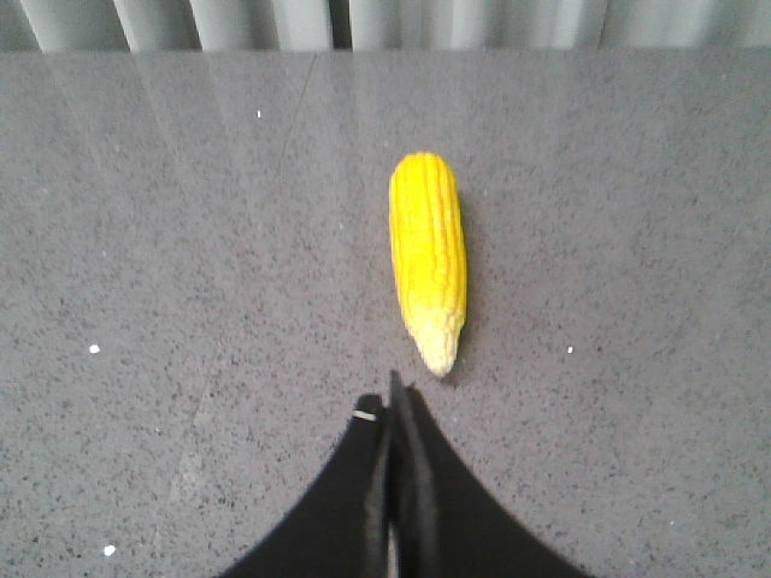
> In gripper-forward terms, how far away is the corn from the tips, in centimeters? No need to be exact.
Approx. 27 centimetres.
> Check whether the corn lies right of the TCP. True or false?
True.
